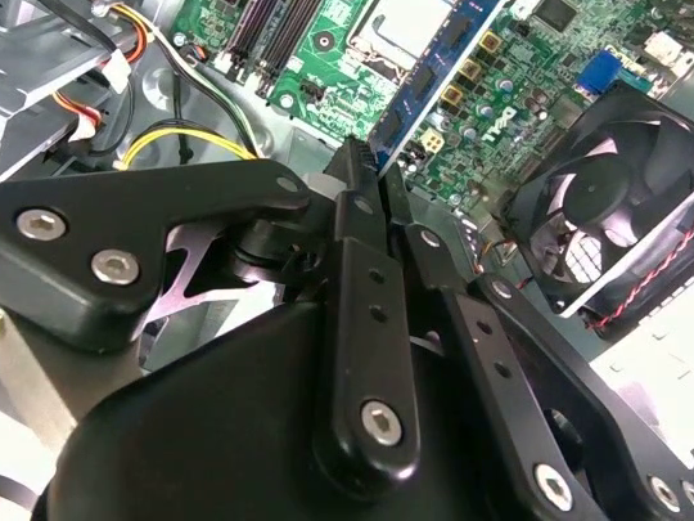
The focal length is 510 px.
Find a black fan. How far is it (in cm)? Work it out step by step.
Location: (631, 160)
Edges: (528, 263), (675, 115)
Size in the image = sqrt((675 - 528)^2 + (263 - 115)^2) = 209 px
Physical size: about 9.3 cm
Distance from the camera = focal length * physical size / size in the image = 510 * 9.3 / 209 = 22.7 cm
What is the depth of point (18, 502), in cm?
38.6
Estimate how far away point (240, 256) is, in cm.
10.9
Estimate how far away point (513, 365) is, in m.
0.085
